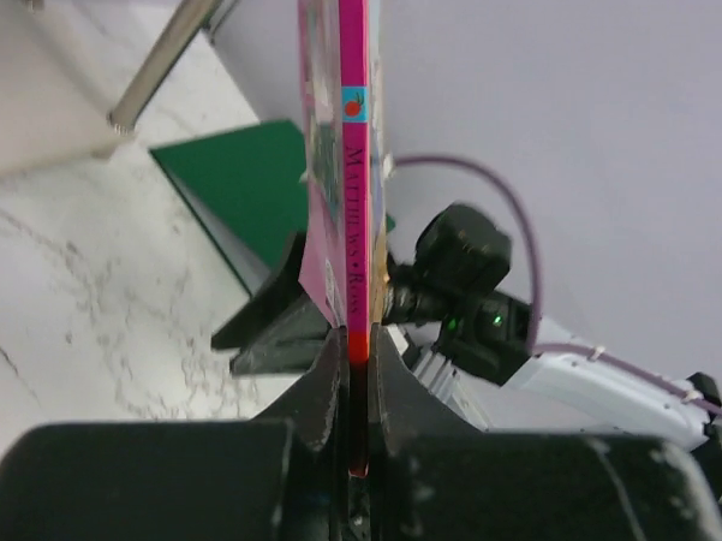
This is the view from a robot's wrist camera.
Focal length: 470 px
is the surface at 555,346 nearer to camera compared to the surface at 113,289
Yes

How far away does the surface at 129,301 sit from the point where this was shot?
52.6 centimeters

what depth is the surface at 638,229 at
66.0 centimeters

The surface at 495,235 vs the surface at 469,47: is the first one farther from the camera?
No

Report the depth value at the surface at 264,268.
66.3 centimeters

If I drew a straight line from the surface at 264,268 to the surface at 129,301, how long would it be?
18.9 centimeters

